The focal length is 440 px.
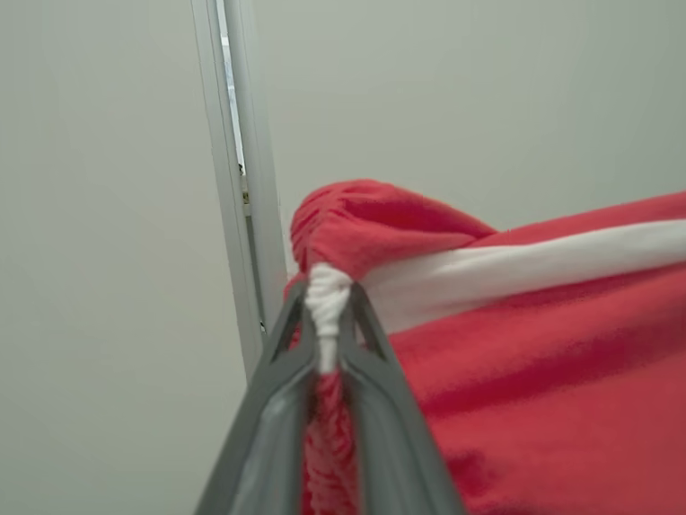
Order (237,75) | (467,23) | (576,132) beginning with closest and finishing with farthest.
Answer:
(237,75), (467,23), (576,132)

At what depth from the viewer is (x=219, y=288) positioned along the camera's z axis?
56.6 cm

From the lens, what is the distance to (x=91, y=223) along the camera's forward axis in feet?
1.62

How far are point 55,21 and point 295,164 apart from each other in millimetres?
308

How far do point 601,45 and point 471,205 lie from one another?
419 mm

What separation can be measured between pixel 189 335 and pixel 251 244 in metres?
0.14

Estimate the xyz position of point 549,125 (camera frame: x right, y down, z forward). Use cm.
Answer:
(36.7, -23.4, 78.2)

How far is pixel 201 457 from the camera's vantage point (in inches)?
22.41

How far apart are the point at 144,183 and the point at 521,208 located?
60.5 cm

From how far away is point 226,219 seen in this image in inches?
22.27

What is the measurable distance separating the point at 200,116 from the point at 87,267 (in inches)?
8.76

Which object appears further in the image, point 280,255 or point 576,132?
point 576,132

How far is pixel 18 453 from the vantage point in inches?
18.56

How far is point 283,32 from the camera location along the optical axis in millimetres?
566

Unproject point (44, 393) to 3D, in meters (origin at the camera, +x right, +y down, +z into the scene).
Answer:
(-0.334, 0.152, 0.481)

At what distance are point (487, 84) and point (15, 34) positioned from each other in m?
0.64

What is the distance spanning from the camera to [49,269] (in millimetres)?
477

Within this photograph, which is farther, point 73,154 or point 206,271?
point 206,271

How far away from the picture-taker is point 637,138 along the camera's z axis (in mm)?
888

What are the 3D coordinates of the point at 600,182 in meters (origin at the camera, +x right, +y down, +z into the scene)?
(0.499, -0.146, 0.854)

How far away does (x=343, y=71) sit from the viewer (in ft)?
1.99

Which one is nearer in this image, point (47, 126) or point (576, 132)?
point (47, 126)

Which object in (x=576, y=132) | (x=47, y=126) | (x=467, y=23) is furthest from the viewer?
(x=576, y=132)
